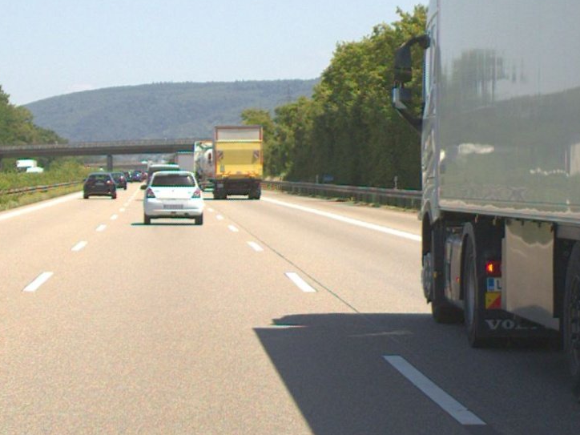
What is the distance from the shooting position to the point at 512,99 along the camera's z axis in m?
21.8

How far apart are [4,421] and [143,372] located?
396 centimetres

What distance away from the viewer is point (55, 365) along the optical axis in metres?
20.7

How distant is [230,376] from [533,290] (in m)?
2.90

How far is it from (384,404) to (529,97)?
3844 mm

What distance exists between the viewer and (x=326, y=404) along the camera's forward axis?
58.3 feet

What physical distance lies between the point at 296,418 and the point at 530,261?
5153 mm

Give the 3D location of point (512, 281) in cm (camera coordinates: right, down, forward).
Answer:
(181, 52, 2237)

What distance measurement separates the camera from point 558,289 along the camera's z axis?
19.5 metres

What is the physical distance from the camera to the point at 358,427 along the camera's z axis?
16056mm

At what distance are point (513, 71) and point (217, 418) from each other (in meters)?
5.85

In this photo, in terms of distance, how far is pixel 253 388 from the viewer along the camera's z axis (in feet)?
62.1

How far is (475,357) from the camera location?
22.0m

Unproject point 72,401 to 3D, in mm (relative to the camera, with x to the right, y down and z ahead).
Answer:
(-1413, 1190, 17824)

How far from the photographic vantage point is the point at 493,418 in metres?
16.8

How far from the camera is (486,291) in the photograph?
81.2 feet

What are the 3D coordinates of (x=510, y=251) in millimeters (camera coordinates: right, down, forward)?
(1754, 268, 21927)
